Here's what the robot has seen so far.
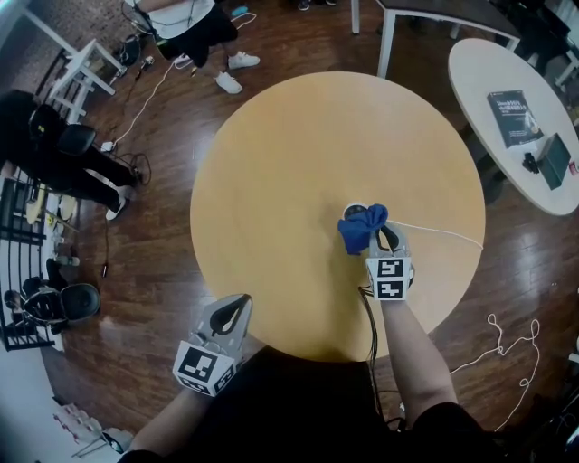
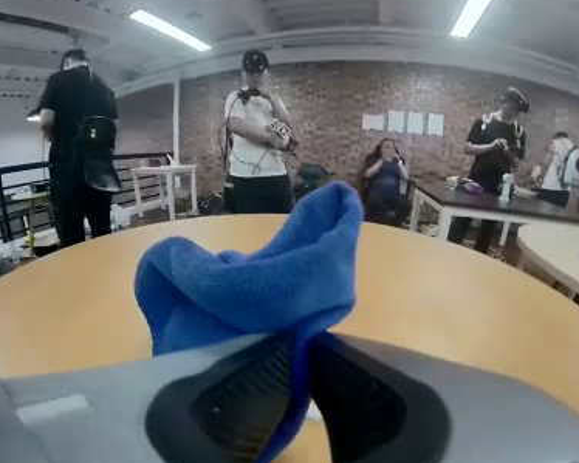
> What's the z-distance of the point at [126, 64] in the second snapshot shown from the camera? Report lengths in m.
~3.04 m.
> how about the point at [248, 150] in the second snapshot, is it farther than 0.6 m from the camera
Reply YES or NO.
YES.
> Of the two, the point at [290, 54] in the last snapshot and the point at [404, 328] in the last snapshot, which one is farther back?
The point at [290, 54] in the last snapshot.
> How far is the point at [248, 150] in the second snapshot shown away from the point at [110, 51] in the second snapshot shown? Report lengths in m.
~3.55 m.
